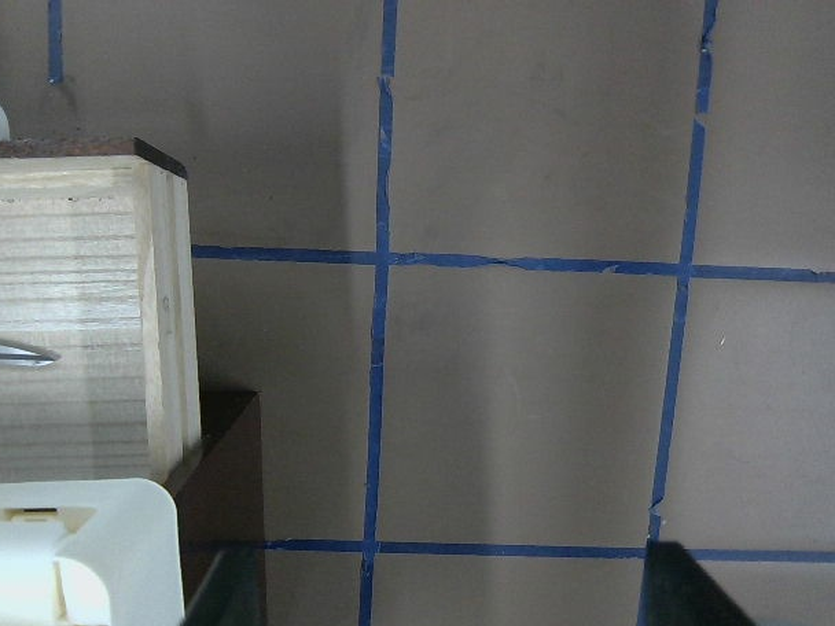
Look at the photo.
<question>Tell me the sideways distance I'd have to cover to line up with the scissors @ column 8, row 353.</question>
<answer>0.245 m left.</answer>
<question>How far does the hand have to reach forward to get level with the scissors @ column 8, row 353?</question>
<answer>0.223 m.</answer>
